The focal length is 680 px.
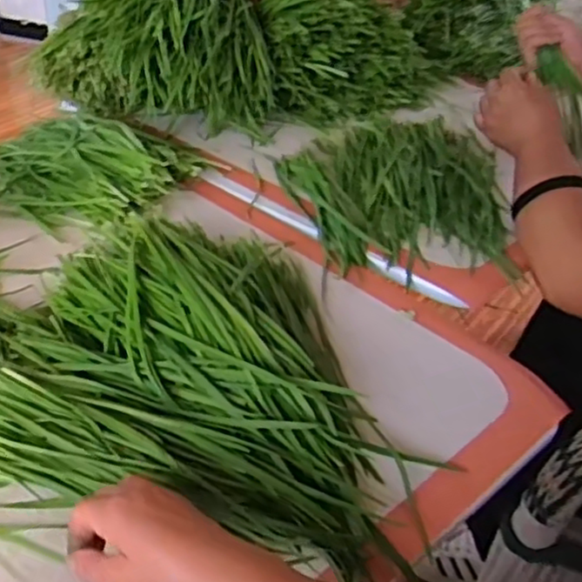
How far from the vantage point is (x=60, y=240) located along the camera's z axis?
765 mm

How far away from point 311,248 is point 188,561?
463 millimetres

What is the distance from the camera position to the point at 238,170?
93.3cm

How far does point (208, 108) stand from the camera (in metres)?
0.980

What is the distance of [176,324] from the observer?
1.945 feet

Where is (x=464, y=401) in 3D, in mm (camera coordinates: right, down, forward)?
(144, 97, 637)

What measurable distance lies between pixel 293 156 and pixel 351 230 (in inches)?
7.29

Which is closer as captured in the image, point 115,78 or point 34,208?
point 34,208

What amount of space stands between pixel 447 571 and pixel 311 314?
776mm

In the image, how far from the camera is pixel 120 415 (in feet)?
1.713

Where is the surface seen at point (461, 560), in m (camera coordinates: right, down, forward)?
(0.282, 0.469, 1.258)

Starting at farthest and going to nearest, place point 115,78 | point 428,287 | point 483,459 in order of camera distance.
point 115,78, point 428,287, point 483,459

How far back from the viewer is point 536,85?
3.123 ft

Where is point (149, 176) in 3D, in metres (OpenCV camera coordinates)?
(-0.176, -0.140, 0.813)

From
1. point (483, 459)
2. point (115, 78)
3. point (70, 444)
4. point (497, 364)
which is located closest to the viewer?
point (70, 444)

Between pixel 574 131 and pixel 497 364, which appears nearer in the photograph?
pixel 497 364

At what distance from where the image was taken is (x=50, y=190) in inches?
32.72

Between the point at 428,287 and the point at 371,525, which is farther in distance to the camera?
the point at 428,287

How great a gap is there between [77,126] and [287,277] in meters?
0.398

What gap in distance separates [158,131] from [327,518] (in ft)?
2.192

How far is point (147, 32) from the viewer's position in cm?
93.9

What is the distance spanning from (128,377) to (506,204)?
559mm

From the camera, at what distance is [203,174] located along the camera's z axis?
36.10 inches
